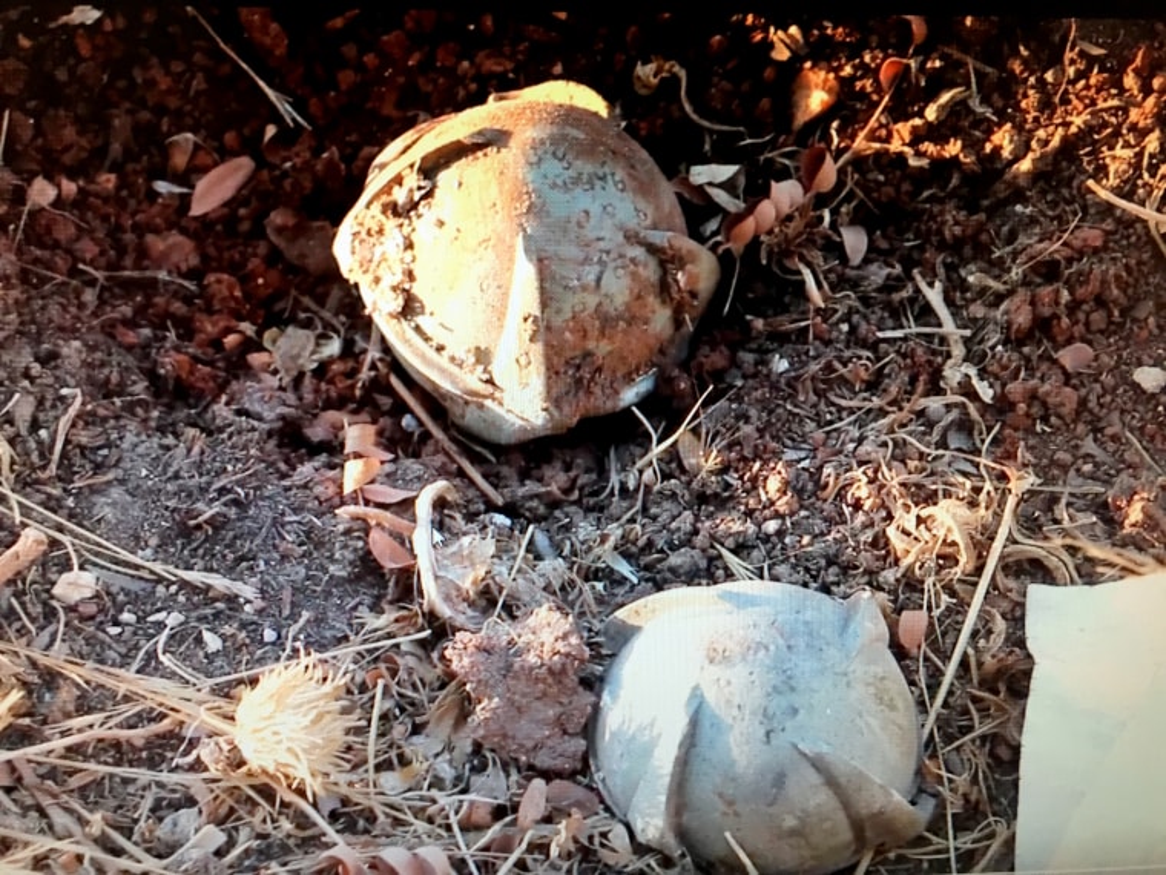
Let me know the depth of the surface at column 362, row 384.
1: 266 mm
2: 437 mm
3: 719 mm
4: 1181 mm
2: 437 mm
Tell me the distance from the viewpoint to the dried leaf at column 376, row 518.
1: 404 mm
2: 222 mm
1: 404 mm
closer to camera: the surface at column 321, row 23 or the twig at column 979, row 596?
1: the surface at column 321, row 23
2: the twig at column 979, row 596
2: the twig at column 979, row 596
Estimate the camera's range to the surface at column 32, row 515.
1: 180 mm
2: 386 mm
2: 386 mm
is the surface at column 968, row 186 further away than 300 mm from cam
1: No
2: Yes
2: Yes
